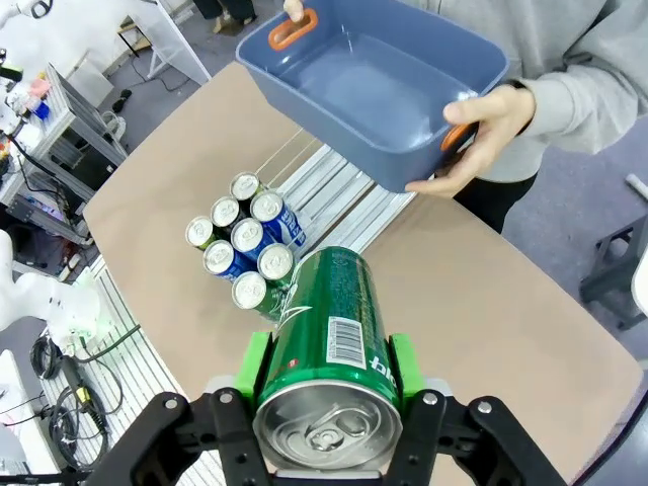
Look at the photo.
- camera depth of the surface at (530, 432): 46.0 centimetres
- camera depth of the surface at (20, 143): 123.3 centimetres
- camera depth of the surface at (130, 137): 220.4 centimetres
- camera depth of the surface at (601, 72): 30.0 centimetres
